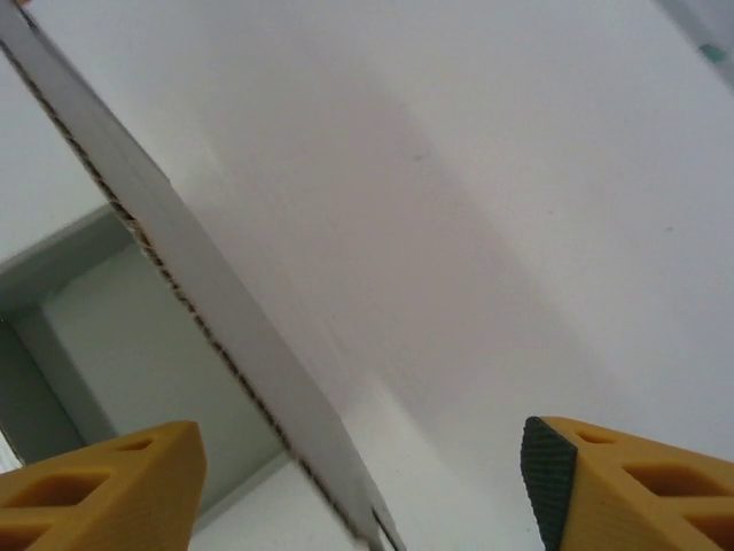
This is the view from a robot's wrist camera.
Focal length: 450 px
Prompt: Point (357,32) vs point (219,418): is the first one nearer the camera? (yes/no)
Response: No

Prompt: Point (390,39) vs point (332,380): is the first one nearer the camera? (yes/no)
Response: No

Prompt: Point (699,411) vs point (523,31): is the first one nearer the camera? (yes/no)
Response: Yes

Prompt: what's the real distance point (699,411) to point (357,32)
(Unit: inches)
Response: Approximately 12.4 inches

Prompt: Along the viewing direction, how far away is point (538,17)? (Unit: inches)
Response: Approximately 12.4 inches

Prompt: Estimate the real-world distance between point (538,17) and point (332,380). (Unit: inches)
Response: Approximately 11.3 inches

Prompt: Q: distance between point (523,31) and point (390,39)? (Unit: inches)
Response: Approximately 3.8 inches

